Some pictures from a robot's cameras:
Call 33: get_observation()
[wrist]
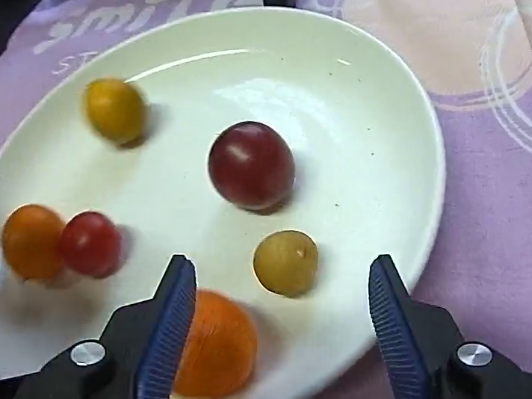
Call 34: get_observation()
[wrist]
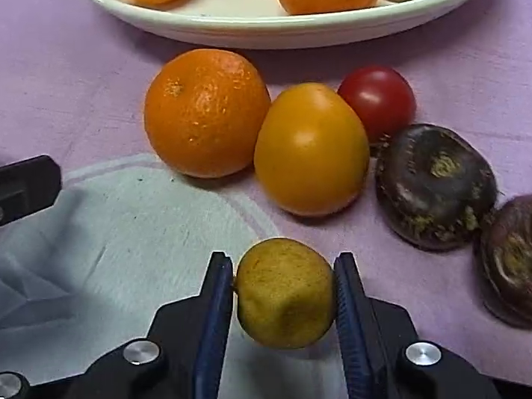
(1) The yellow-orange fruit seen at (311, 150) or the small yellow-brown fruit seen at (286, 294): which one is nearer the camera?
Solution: The small yellow-brown fruit
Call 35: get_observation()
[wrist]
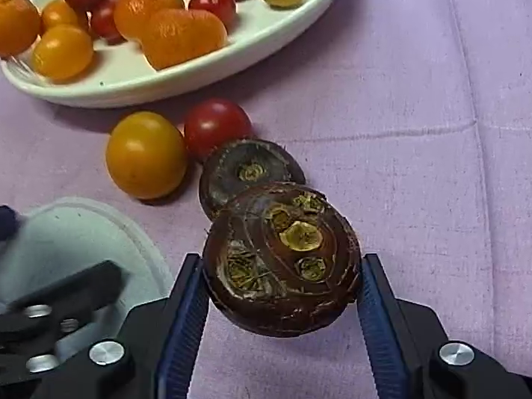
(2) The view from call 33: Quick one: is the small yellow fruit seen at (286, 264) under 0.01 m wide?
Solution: No
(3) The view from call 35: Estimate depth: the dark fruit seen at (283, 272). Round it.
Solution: 0.11 m
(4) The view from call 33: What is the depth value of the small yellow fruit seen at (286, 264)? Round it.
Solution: 0.17 m
